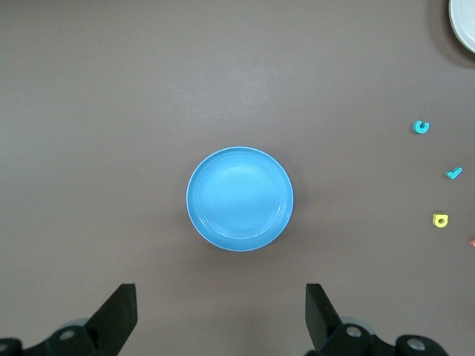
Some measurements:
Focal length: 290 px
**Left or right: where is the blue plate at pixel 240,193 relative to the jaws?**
right

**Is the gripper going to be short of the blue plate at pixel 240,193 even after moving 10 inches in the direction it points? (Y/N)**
Y

